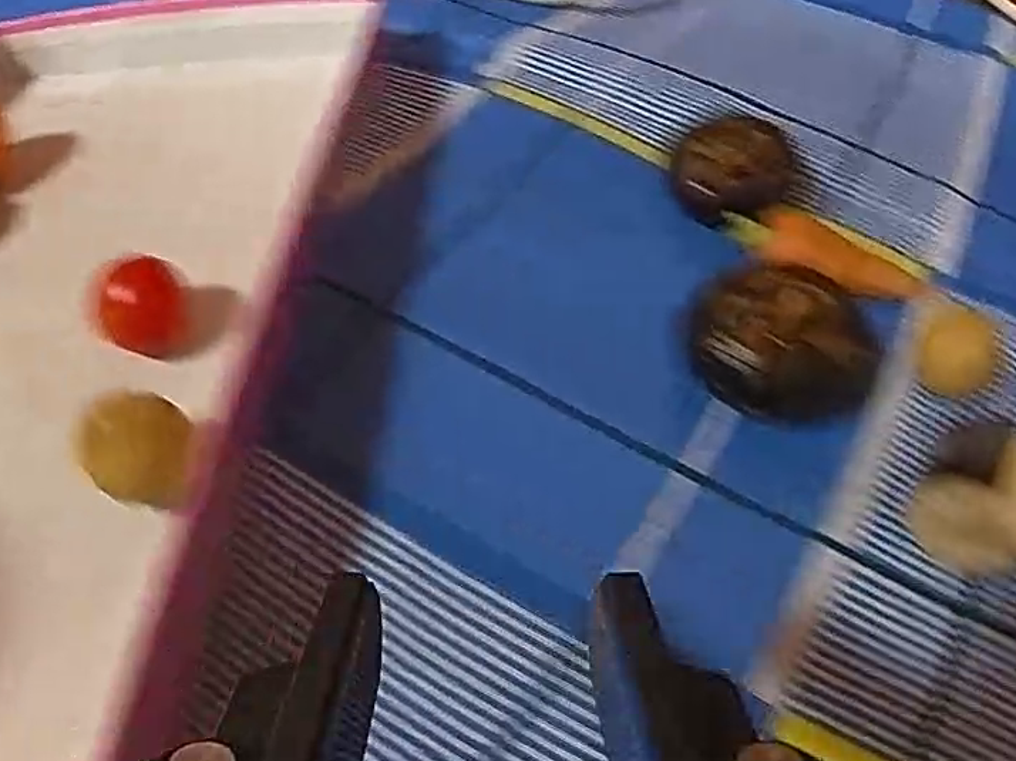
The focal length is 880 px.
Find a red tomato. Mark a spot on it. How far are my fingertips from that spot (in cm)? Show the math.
Where the fingertips would meet: pixel (492, 604), depth ≈ 12.9 cm
Red tomato: pixel (141, 300), depth ≈ 21.1 cm
Forward = object depth - fingertip depth = 21.1 - 12.9 = 8.2 cm
Right of the fingertips ≈ -8.9 cm
Down from the fingertips ≈ -5.3 cm
Straight-line distance = √(forward² + right² + down²) = √(8.2² + (-8.9)² + (-5.3)²) = 13.2 cm
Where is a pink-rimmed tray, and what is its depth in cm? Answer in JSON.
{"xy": [276, 283], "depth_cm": 20.3}
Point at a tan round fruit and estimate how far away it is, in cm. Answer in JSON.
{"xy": [134, 447], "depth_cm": 18.3}
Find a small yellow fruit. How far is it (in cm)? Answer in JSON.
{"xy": [955, 350], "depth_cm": 21.0}
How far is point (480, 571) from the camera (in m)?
0.189
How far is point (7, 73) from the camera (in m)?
0.334
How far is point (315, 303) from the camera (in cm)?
24.2
